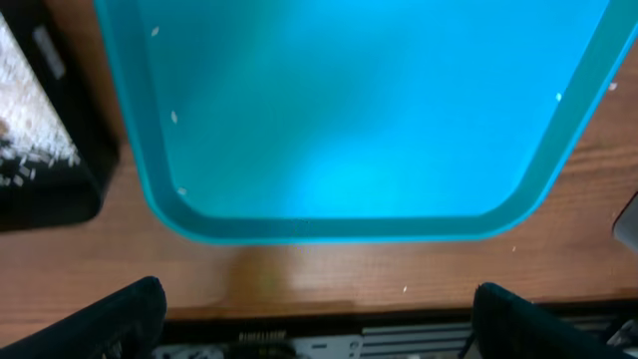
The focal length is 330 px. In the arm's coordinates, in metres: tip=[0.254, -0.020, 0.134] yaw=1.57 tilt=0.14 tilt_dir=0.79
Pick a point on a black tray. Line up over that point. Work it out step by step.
Black tray: at (60, 189)
Going straight down, the gripper lands at: (297, 119)
Error right in the picture ≈ -0.165 m
Error up in the picture ≈ -0.046 m
Picture right, in the arm's axes = (cos(yaw), sin(yaw)) = (cos(1.57), sin(1.57)) = (0.001, 1.000)
Picture up, in the arm's axes = (-sin(yaw), cos(yaw)) = (-1.000, 0.001)
Move = error right × picture right + error up × picture up = -0.165 × (0.001, 1.000) + (-0.046) × (-1.000, 0.001) = (0.046, -0.165) m
Target = tip + move = (0.254, -0.020) + (0.046, -0.165) = (0.300, -0.185) m
Distance to move = √(0.046² + (-0.165)²) = 0.171 m
Already lined up (within 0.02 m)? 0.171 ≥ 0.02, so no
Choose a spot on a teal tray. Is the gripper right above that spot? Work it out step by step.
Teal tray: at (349, 120)
Going straight down, the gripper lands at: (297, 119)
Error right in the picture ≈ 0.034 m
Error up in the picture ≈ -0.002 m
Picture right, in the arm's axes = (cos(yaw), sin(yaw)) = (cos(1.57), sin(1.57)) = (0.001, 1.000)
Picture up, in the arm's axes = (-sin(yaw), cos(yaw)) = (-1.000, 0.001)
Move = error right × picture right + error up × picture up = 0.034 × (0.001, 1.000) + (-0.002) × (-1.000, 0.001) = (0.002, 0.034) m
Target = tip + move = (0.254, -0.020) + (0.002, 0.034) = (0.256, 0.014) m
Distance to move = √(0.002² + 0.034²) = 0.034 m
Lined up (within 0.02 m)? 0.034 ≥ 0.02, so no
